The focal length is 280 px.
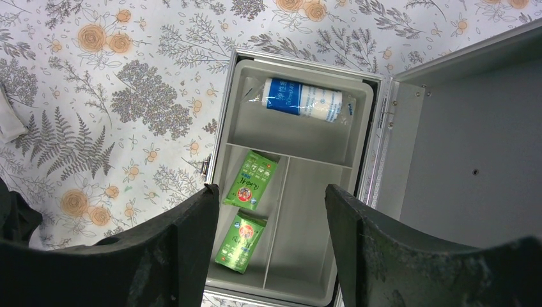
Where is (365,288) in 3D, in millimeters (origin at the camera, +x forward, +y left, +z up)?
(85, -28, -41)

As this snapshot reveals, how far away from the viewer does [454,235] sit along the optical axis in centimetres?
21.3

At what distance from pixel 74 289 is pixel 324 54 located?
1.315ft

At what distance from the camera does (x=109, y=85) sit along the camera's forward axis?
0.393 m

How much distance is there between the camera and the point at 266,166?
29.7cm

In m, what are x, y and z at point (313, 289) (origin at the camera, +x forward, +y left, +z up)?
(0.297, -0.043, -0.143)

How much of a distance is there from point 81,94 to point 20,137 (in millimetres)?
108

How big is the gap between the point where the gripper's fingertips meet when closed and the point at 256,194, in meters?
0.149

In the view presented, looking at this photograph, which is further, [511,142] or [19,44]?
[19,44]

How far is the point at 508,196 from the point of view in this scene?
17.3 centimetres

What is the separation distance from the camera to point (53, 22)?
391mm

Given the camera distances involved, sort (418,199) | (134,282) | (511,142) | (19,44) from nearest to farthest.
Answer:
(134,282)
(511,142)
(418,199)
(19,44)

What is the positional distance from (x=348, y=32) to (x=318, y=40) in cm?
4.4

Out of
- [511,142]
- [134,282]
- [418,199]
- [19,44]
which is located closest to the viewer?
[134,282]

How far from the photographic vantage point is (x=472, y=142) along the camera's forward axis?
0.209 m

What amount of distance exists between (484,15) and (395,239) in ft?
1.571

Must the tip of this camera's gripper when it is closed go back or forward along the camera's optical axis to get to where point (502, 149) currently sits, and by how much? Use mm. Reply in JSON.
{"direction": "forward", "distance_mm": 32}

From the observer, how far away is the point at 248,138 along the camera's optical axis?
0.312 meters

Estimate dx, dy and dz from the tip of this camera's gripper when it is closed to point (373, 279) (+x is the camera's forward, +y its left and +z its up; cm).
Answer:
(-7.1, -2.9, -1.7)

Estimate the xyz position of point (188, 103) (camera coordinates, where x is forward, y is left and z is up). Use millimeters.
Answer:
(394, 122, 75)

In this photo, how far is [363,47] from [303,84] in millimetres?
164

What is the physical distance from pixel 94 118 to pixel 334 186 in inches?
15.36

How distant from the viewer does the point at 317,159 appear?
0.313m

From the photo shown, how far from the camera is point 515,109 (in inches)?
6.92

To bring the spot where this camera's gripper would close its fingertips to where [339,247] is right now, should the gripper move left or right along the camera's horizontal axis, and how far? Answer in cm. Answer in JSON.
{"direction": "right", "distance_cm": 2.9}

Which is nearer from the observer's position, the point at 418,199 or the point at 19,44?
the point at 418,199

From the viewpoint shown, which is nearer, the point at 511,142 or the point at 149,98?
the point at 511,142
